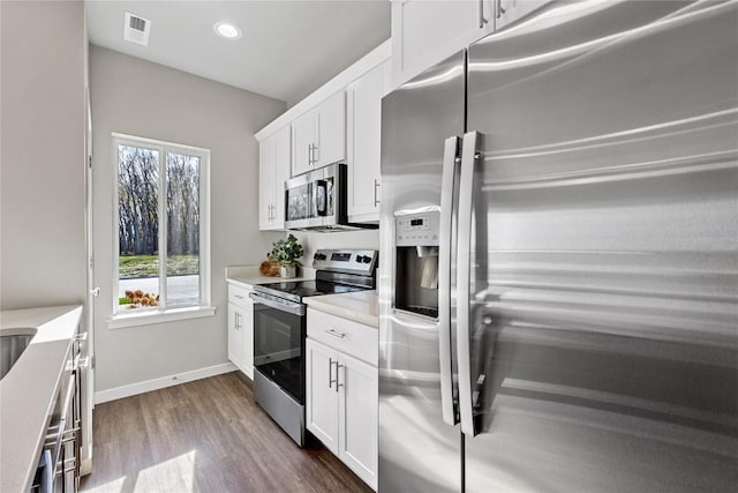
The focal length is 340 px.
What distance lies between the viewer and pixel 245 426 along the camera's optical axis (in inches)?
92.6

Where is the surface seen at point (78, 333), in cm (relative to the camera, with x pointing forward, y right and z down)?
(157, -133, 40)

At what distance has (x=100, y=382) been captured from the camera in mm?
2711

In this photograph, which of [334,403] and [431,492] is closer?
[431,492]

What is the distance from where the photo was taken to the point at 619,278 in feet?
2.32

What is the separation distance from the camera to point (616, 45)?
28.1 inches

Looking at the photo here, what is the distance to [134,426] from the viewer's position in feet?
7.74

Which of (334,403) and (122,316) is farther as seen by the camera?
(122,316)

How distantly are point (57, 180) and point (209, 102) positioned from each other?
72.7 inches

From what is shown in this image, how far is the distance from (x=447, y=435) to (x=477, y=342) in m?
0.36

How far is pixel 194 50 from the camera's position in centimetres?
274

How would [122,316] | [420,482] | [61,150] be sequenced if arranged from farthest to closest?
[122,316] > [61,150] > [420,482]

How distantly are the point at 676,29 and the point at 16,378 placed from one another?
1628 mm

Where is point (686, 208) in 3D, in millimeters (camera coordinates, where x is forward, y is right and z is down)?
(627, 580, -69)

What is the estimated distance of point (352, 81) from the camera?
2.18 meters

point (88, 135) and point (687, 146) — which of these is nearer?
point (687, 146)

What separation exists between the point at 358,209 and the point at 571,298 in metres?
1.57

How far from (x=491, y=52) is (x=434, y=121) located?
254 millimetres

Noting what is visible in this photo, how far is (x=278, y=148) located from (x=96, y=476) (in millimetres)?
2589

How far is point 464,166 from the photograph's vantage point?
0.95 metres

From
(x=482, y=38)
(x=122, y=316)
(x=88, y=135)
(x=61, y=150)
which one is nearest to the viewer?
(x=482, y=38)

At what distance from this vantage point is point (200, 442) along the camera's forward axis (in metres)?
2.17

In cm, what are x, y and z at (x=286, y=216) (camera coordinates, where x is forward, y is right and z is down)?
(299, -72, -26)
